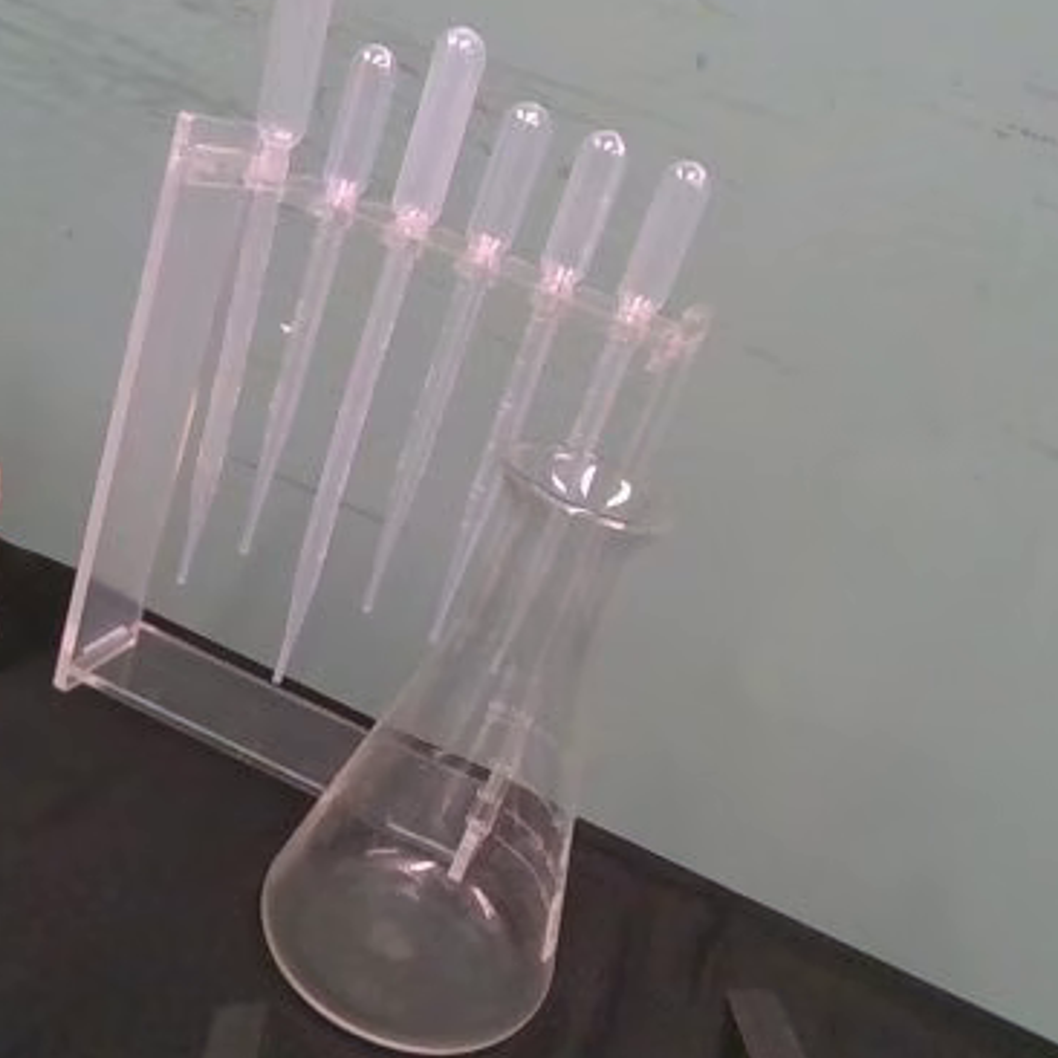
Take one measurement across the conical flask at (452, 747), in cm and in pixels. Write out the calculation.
Physical span ≈ 15.7 cm
Edge pixels: (380, 1042), (526, 447)
Apparent span = √((526 - 380)² + (1042 - 447)²) = 613 px
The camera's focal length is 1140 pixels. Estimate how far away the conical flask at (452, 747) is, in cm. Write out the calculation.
Depth = focal length × physical span / apparent span = 1140 × 15.7 / 613 = 29.2 cm
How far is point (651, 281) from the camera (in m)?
0.31
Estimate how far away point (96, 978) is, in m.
0.29
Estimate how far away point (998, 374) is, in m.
0.55
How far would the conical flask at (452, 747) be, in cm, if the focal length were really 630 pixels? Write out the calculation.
Depth = focal length × physical span / apparent span = 630 × 15.7 / 613 = 16.1 cm
